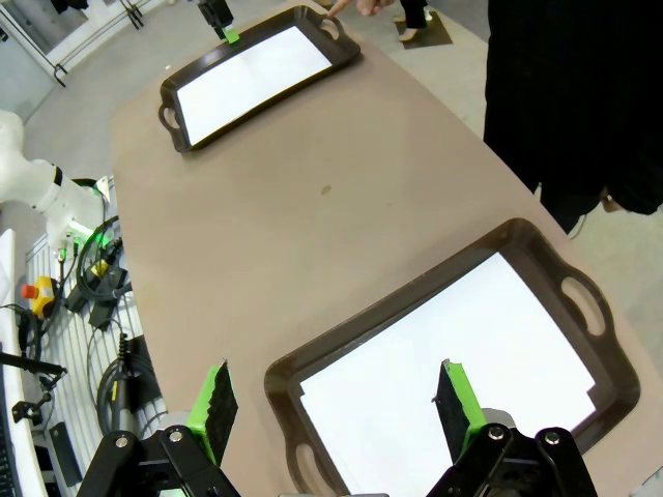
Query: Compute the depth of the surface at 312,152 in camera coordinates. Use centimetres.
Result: It's about 57.9 cm away.
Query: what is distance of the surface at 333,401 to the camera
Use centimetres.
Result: Estimated at 42.5 cm.
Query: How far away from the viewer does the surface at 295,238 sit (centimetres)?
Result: Roughly 52.6 cm.
